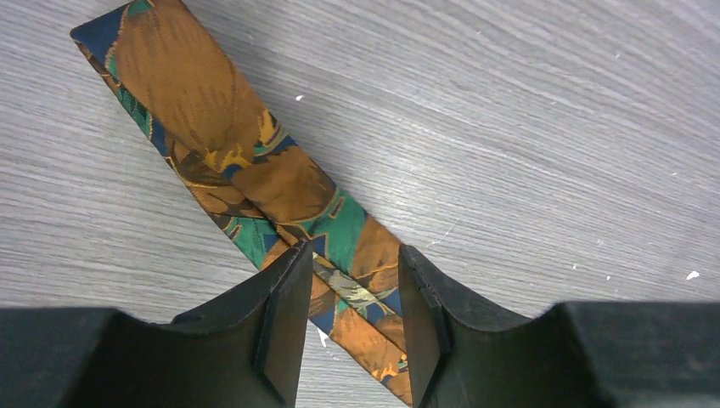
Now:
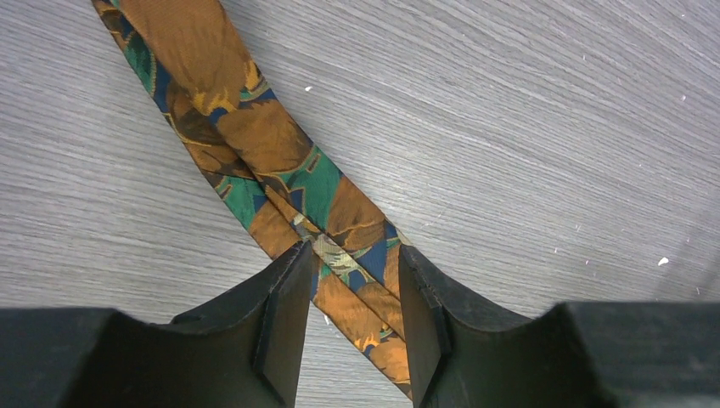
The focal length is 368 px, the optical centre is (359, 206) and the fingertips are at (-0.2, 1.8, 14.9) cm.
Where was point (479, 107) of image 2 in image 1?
[494, 114]
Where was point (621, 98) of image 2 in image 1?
[658, 100]
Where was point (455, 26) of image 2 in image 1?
[469, 23]
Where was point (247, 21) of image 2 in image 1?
[226, 22]
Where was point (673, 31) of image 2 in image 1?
out of view
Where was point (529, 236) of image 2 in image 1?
[546, 253]
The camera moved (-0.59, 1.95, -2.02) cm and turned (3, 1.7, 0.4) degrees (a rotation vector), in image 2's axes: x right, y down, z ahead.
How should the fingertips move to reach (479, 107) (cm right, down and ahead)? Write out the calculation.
Match in image 1: (494, 114)
Lens distortion: small
Corrected for the turn = (494, 114) rotated by (-3, -1.7, -0.4) degrees = (480, 134)
Disparity in y = 134 - 107 = 27 px
Pixels from centre = 134 - 206 = -72 px
Depth = (focal length * move down - pixels from centre * move ahead) / disparity = (368 * 1.95 - (-72) * (-2.02)) / 27 = (717.6 - 145.44) / 27 = 572.16 / 27 = 21.2 cm
Right of the camera = (x - centre x) * depth / focal length = (479 - 359) * 21.2 / 368 = 6.9 cm
Down from the camera = (y - centre y) * depth / focal length = (107 - 206) * 21.2 / 368 = -5.7 cm
Offset = (right, down, depth) - fingertips = (6.9, -5.7, 21.2) - (-0.2, 1.8, 14.9) = (7.1, -7.5, 6.3) cm
Between the fingers? no
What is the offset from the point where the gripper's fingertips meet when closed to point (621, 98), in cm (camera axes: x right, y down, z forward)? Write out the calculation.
Match in image 1: (658, 100)
Lens distortion: small
Corrected for the turn = (658, 100) rotated by (-3, -1.7, -0.4) degrees = (636, 121)
Disparity in y = 121 - 98 = 23 px
Pixels from centre = 121 - 206 = -85 px
Depth = (focal length * move down - pixels from centre * move ahead) / disparity = (368 * 1.95 - (-85) * (-2.02)) / 23 = (717.6 - 171.7) / 23 = 545.9 / 23 = 23.7 cm
Right of the camera ~ 17.1 cm
Down from the camera ~ -7.1 cm
Offset = (right, down, depth) - fingertips = (17.1, -7.1, 23.7) - (-0.2, 1.8, 14.9) = (17.3, -8.9, 8.8) cm
Between the fingers? no
